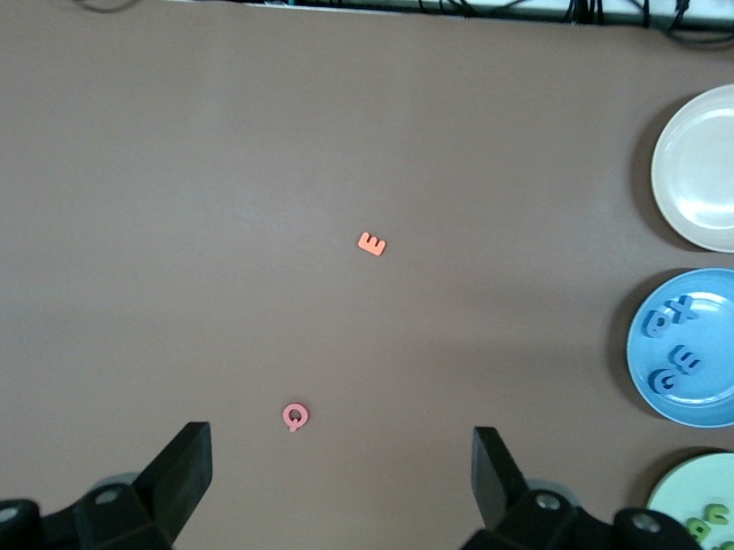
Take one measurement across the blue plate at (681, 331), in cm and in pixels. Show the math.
True size ≈ 18.4 cm
Edges: (680, 275), (680, 423)
Apparent size = 423 - 275 = 148 px
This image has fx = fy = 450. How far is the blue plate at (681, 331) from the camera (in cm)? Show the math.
Depth = focal length × true size / apparent size = 450 × 18.4 / 148 = 55.9 cm
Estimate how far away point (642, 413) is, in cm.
57.2
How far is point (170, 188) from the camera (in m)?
0.587
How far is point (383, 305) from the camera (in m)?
0.581
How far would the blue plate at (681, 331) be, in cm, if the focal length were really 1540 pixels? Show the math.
Depth = focal length × true size / apparent size = 1540 × 18.4 / 148 = 191.5 cm
